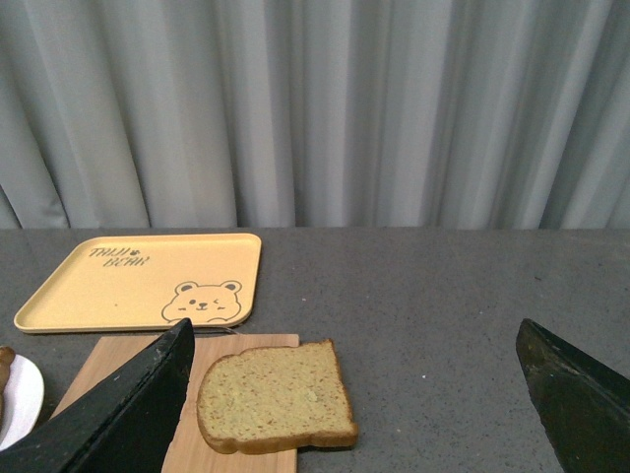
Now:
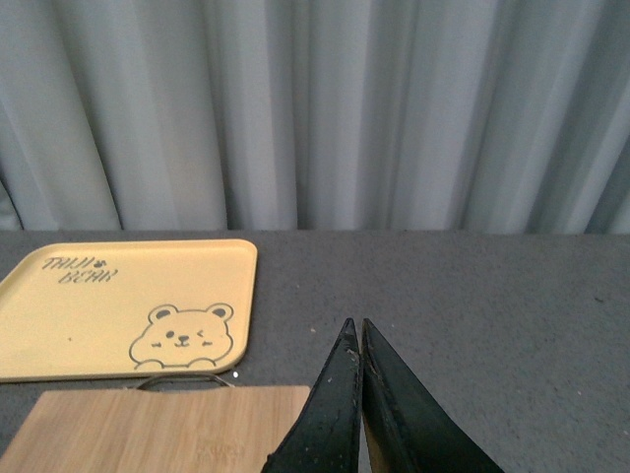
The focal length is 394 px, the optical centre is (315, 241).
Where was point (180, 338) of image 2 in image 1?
[200, 304]
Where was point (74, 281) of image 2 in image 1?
[115, 265]
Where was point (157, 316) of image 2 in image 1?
[182, 289]
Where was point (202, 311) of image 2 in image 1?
[217, 286]
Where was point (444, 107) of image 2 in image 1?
[412, 125]
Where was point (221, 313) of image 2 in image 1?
[232, 287]
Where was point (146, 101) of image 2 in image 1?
[174, 122]
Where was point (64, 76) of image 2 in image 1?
[111, 103]
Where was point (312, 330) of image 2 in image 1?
[303, 299]
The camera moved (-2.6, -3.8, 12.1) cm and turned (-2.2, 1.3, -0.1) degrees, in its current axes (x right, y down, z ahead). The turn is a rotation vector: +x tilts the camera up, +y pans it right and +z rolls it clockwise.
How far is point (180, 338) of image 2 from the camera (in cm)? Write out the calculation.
Match in image 1: (200, 304)
Lens distortion: small
With the camera's turn undone = (200, 304) rotated by (2.2, -1.3, 0.1) degrees = (191, 289)
Parallax in y = 289 - 338 = -49 px
Pixels from centre = 289 - 241 = 48 px
Depth = (focal length * move down - pixels from centre * move ahead) / parallax = (394 * (-3.8) - 48 * 12.1) / (-49) = (-1497.2 - 580.8) / (-49) = -2078 / (-49) = 42.4 cm
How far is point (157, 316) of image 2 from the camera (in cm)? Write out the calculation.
Match in image 1: (182, 289)
Lens distortion: small
With the camera's turn undone = (182, 289) rotated by (2.2, -1.3, 0.1) degrees = (172, 274)
Parallax in y = 274 - 316 = -42 px
Pixels from centre = 274 - 241 = 33 px
Depth = (focal length * move down - pixels from centre * move ahead) / parallax = (394 * (-3.8) - 33 * 12.1) / (-42) = (-1497.2 - 399.3) / (-42) = -1896.5 / (-42) = 45.2 cm
